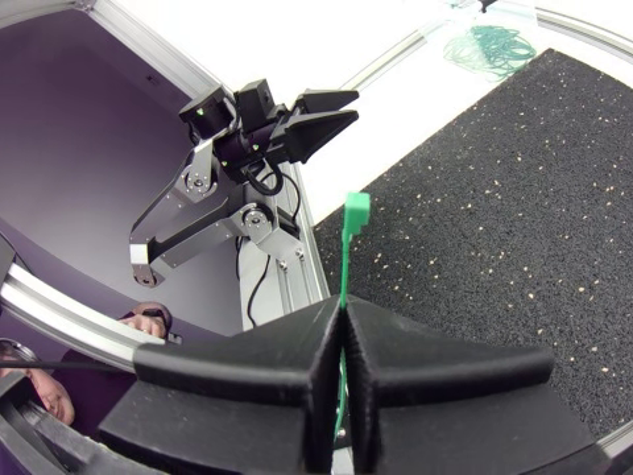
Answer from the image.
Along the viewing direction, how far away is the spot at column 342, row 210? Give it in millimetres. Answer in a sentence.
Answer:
Its depth is about 542 millimetres.
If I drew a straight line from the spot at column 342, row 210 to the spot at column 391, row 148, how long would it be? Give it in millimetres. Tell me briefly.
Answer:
Somewhere around 150 millimetres.
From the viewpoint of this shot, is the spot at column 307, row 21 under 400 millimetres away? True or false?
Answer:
False.
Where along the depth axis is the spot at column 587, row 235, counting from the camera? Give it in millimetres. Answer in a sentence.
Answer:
That's 227 millimetres.
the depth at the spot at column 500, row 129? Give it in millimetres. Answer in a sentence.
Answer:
I'd say 367 millimetres.
